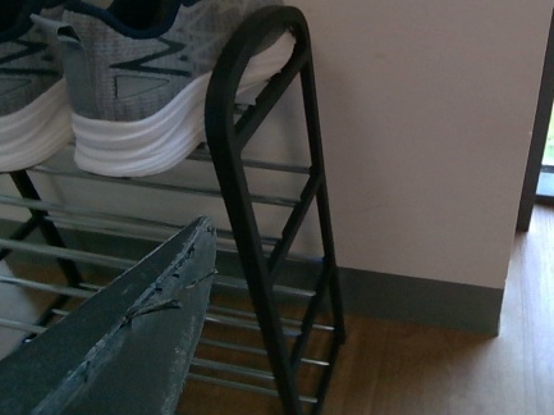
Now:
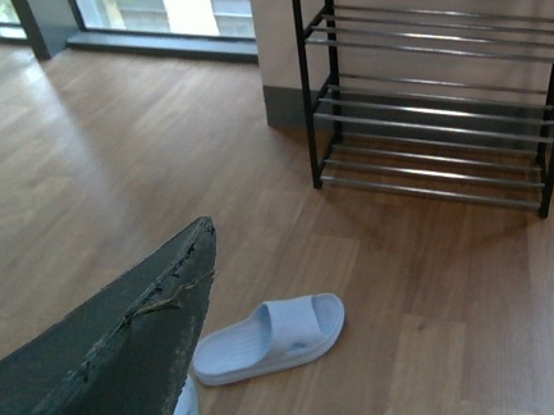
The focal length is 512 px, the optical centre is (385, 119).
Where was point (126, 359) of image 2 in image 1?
on the gripper
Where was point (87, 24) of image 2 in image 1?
hidden
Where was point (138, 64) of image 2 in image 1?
hidden
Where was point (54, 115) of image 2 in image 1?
hidden
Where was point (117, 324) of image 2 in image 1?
on the gripper
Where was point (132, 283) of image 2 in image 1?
on the gripper
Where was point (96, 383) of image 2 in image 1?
on the gripper
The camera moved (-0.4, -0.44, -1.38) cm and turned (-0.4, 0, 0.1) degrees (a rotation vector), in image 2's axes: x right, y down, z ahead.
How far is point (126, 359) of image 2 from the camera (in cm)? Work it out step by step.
In image 1: it moves with the camera, so can't triangulate
Depth by eye: about 7.0 cm
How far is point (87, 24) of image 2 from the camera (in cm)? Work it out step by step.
In image 1: hidden, so can't triangulate
Depth by eye: about 180.5 cm
